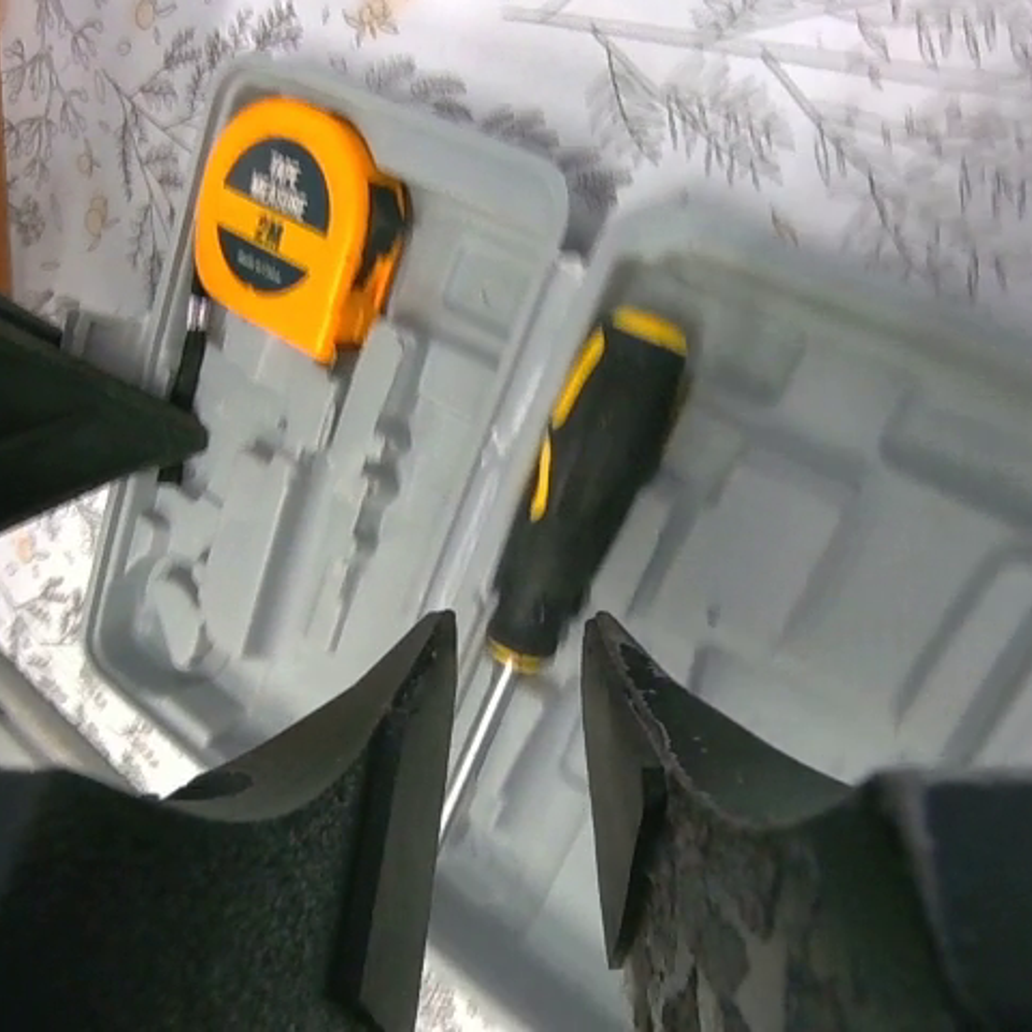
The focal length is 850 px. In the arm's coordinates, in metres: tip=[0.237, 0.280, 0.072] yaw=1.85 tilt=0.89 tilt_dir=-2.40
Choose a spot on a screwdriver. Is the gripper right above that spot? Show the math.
Screwdriver: pixel (583, 491)
Going straight down, the gripper lands at: (629, 586)
Error right in the picture ≈ -0.007 m
Error up in the picture ≈ 0.022 m
Picture right, in the arm's axes = (cos(yaw), sin(yaw)) = (cos(1.85), sin(1.85)) = (-0.276, 0.961)
Picture up, in the arm's axes = (-sin(yaw), cos(yaw)) = (-0.961, -0.276)
Move = error right * picture right + error up * picture up = -0.007 * (-0.276, 0.961) + 0.022 * (-0.961, -0.276) = (-0.019, -0.013) m
New position = tip + move = (0.237, 0.280) + (-0.019, -0.013) = (0.218, 0.267) m
Distance to move = sqrt((-0.019)^2 + (-0.013)^2) = 0.023 m
Lined up (within 0.02 m)? 0.023 >= 0.02, so no
